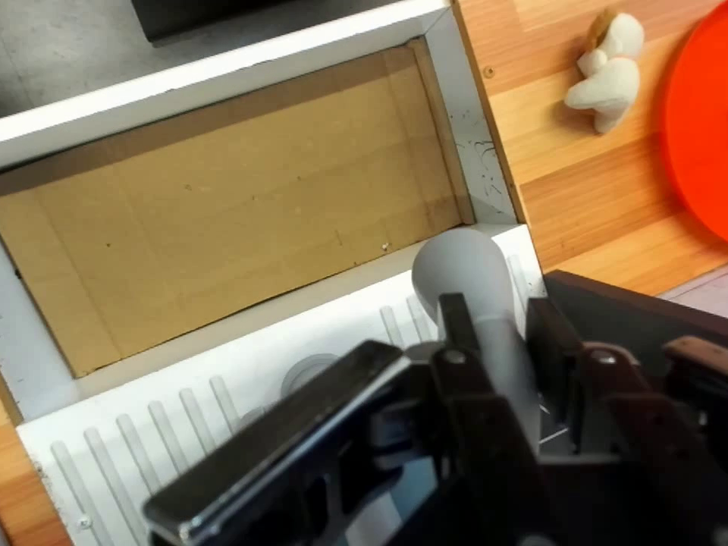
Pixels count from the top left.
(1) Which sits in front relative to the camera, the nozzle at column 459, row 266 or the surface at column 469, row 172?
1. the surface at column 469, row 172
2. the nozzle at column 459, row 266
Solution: 2
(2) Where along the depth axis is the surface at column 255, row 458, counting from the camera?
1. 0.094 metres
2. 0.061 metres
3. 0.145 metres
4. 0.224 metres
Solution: 1
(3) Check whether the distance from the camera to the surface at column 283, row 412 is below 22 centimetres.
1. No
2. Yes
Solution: 2
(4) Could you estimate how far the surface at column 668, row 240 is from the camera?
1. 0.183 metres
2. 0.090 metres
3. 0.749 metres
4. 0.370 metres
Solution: 4
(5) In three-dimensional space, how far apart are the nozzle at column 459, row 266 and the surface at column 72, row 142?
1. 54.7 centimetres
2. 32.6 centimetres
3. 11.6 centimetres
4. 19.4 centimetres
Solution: 2
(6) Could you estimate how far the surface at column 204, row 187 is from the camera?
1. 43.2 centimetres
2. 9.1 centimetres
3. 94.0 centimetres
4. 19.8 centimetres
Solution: 1
